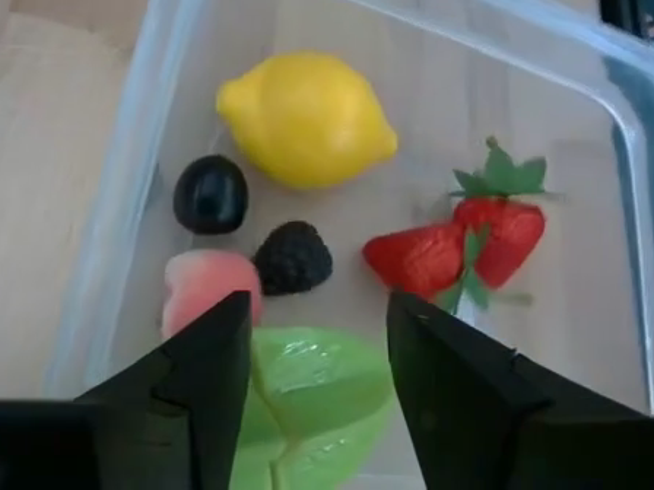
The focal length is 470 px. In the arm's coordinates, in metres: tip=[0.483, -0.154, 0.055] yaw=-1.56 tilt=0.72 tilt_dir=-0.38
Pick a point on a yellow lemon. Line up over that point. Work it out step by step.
Yellow lemon: at (308, 118)
Going straight down, the gripper lands at: (292, 320)
Error right in the image: about 0.007 m
Error up in the image: about 0.060 m
Image right, in the arm's axes = (cos(yaw), sin(yaw)) = (cos(-1.56), sin(-1.56)) = (0.011, -1.000)
Image up, in the arm's axes = (-sin(yaw), cos(yaw)) = (1.000, 0.011)
Move = error right * image right + error up * image up = 0.007 * (0.011, -1.000) + 0.060 * (1.000, 0.011) = (0.060, -0.006) m
Target = tip + move = (0.483, -0.154) + (0.060, -0.006) = (0.543, -0.160) m
Length of the move = sqrt(0.060^2 + (-0.006)^2) = 0.060 m
Lined up already (within 0.02 m)? 0.060 >= 0.02, so no
